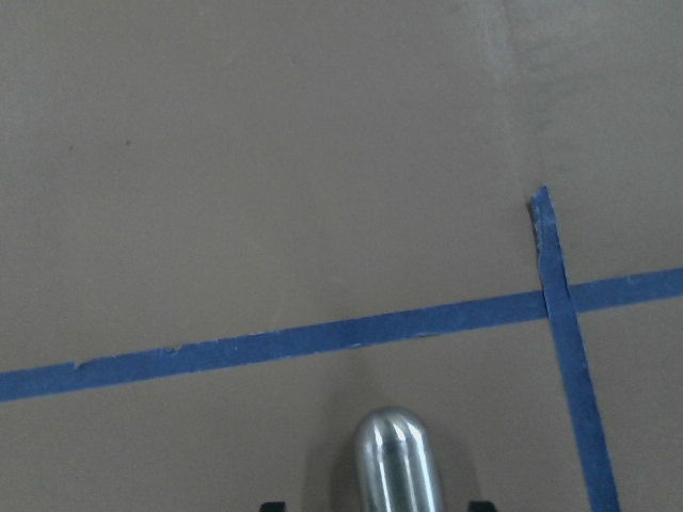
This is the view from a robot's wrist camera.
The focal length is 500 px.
Say the depth of the spot at pixel (106, 281). Measure in centimeters. Leave out the unit.
17.4
What depth does the camera see the spot at pixel (225, 368) at (centimeters)? Leave out the unit.
16.9
If I drew a straight line from the spot at pixel (612, 240) to the spot at pixel (504, 106), how long would it be (centimeters)? Leave out the unit.
6.2
Depth estimate for the spot at pixel (105, 129), please. Measure in centimeters. Leave out the unit.
18.3
Report the point-to-point distance between the spot at pixel (105, 129) and the spot at pixel (541, 495). Measure in centimeters. Leave out the unit.
19.9
What's the camera's distance to the spot at pixel (308, 474) (centimeters)? Leave out the unit.
16.4
